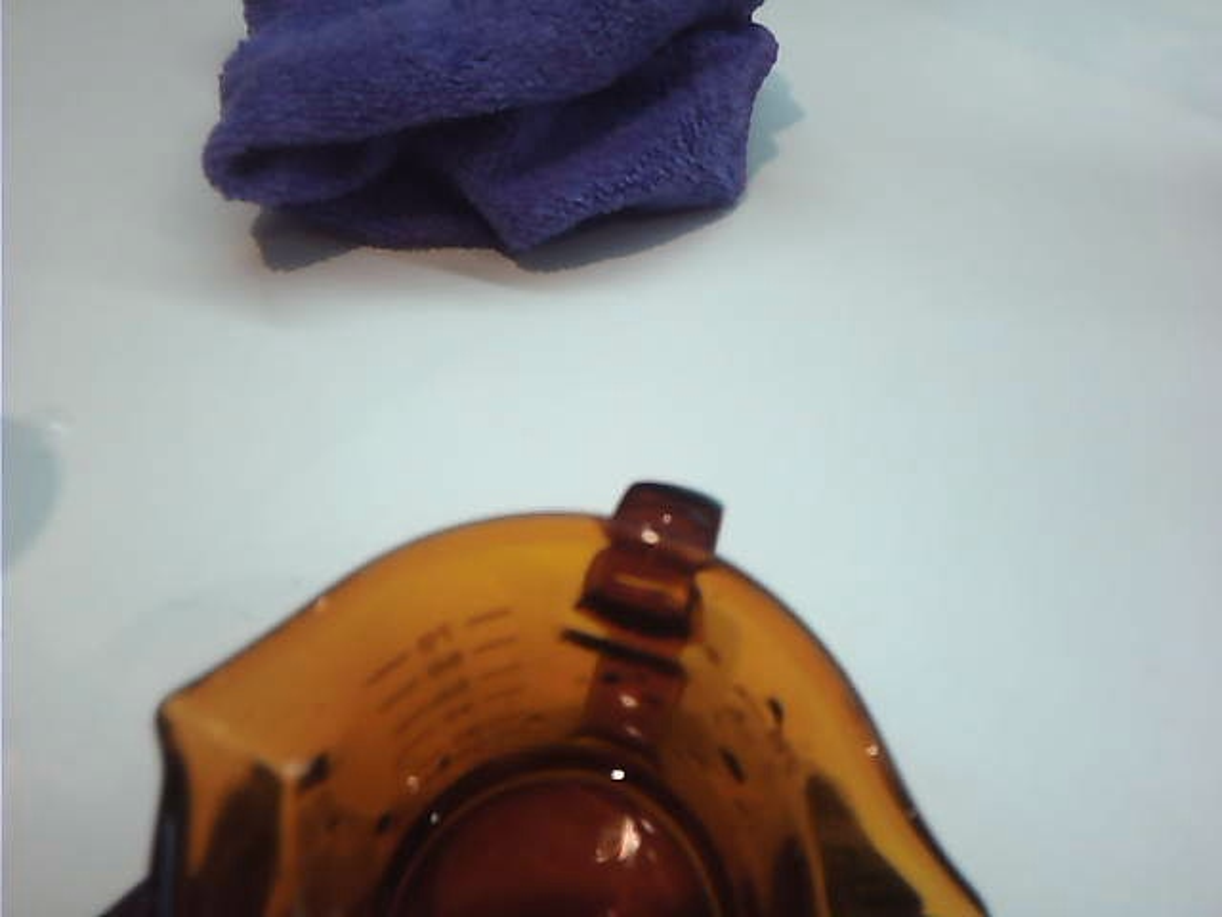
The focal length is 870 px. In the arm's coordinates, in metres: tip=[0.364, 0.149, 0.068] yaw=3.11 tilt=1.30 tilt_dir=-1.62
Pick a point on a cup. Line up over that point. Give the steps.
Cup: at (556, 765)
Where the gripper would land: (544, 876)
Offset right in the picture ≈ 0.000 m
Offset up in the picture ≈ 0.014 m
Picture right, in the arm's axes = (cos(yaw), sin(yaw)) = (cos(3.11), sin(3.11)) = (-1.000, 0.032)
Picture up, in the arm's axes = (-sin(yaw), cos(yaw)) = (-0.032, -1.000)
Move = offset right * picture right + offset up * picture up = 0.000 * (-1.000, 0.032) + 0.014 * (-0.032, -1.000) = (0.000, -0.014) m
New position = tip + move = (0.364, 0.149) + (0.000, -0.014) = (0.364, 0.135) m
Distance to move = sqrt(0.000^2 + (-0.014)^2) = 0.014 m
Lined up before moving (within 0.02 m)? 0.014 < 0.02, so yes
